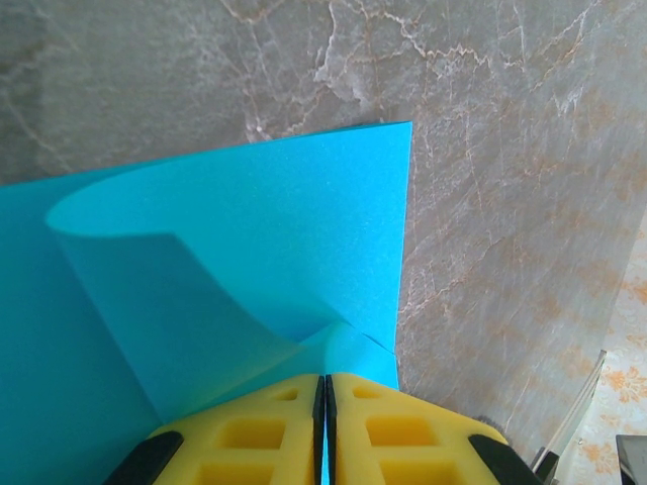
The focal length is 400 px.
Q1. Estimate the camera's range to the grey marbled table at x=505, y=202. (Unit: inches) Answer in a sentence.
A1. From where the picture was taken, the grey marbled table at x=505, y=202 is about 5.8 inches away.

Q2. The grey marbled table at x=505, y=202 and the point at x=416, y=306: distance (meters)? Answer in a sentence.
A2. As the crow flies, the grey marbled table at x=505, y=202 to the point at x=416, y=306 is 0.060 meters.

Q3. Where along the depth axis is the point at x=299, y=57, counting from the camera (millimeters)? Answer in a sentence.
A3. The camera sees the point at x=299, y=57 at a depth of 66 millimeters.

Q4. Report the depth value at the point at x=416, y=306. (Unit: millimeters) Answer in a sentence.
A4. Relative to the camera, the point at x=416, y=306 sits at a depth of 119 millimeters.

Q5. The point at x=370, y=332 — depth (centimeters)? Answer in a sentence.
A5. Seen from the camera, the point at x=370, y=332 lies at a depth of 10.5 centimeters.

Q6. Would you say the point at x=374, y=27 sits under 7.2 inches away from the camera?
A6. Yes

